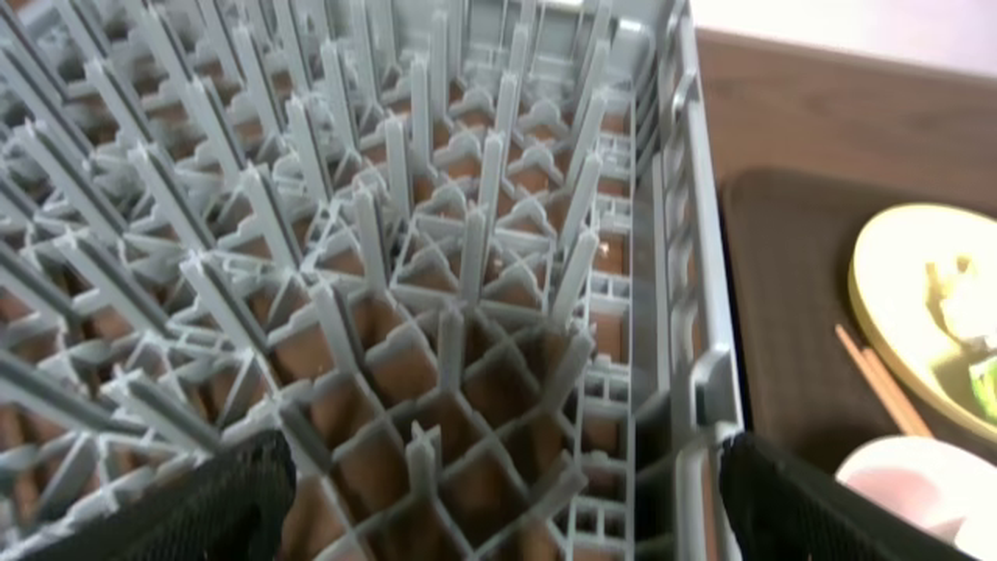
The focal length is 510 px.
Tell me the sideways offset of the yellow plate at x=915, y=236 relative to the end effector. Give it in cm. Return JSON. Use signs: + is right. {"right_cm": 29.7}
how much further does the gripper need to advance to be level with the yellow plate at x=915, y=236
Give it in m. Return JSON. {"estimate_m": 0.268}
